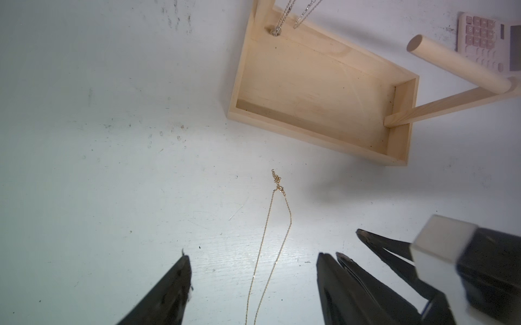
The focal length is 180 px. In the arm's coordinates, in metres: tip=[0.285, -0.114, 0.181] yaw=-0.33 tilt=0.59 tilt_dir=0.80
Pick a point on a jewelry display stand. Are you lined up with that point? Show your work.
Jewelry display stand: pixel (317, 90)
Going straight down, the gripper lands at: (224, 206)
Offset right in the picture ≈ 0.149 m
Offset up in the picture ≈ 0.169 m
Picture right, in the arm's axes = (cos(yaw), sin(yaw)) = (cos(-0.33), sin(-0.33)) = (0.946, -0.324)
Picture up, in the arm's axes = (-sin(yaw), cos(yaw)) = (0.324, 0.946)
Move = offset right × picture right + offset up × picture up = 0.149 × (0.946, -0.324) + 0.169 × (0.324, 0.946) = (0.196, 0.112) m
New position = tip + move = (0.285, -0.114) + (0.196, 0.112) = (0.481, -0.002) m
Distance to move = √(0.196² + 0.112²) = 0.226 m
Lined up (within 0.02 m)? 0.226 ≥ 0.02, so no
